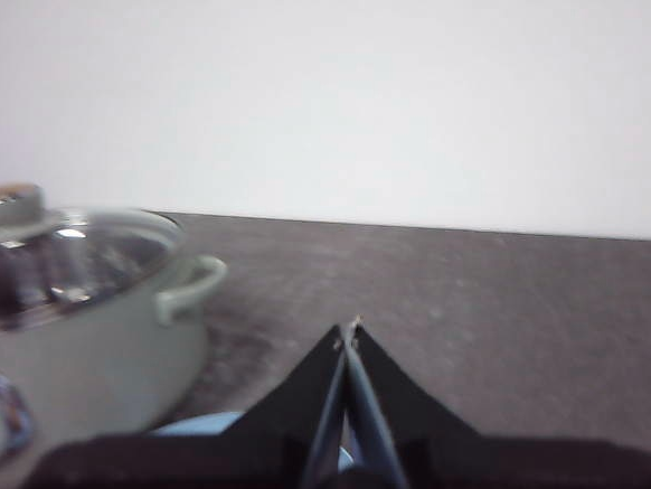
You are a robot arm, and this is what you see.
[request] Guess how far the spot at pixel 305,152 is from the lens.
A) 0.828 meters B) 0.227 meters C) 1.579 meters D) 0.434 meters
[reply] A) 0.828 meters
[request] Distance between the spot at pixel 98,21 and the spot at pixel 305,152 please
A) 0.086 meters B) 0.188 meters C) 0.411 meters
[reply] C) 0.411 meters
[request] What's the camera depth reading for the spot at pixel 295,25?
A) 2.304 meters B) 0.750 meters C) 1.314 meters D) 0.428 meters
[reply] B) 0.750 meters
[request] Please tell me the depth of the spot at pixel 547,190 as seen from the camera.
A) 0.711 meters B) 0.100 meters C) 0.369 meters D) 0.192 meters
[reply] A) 0.711 meters
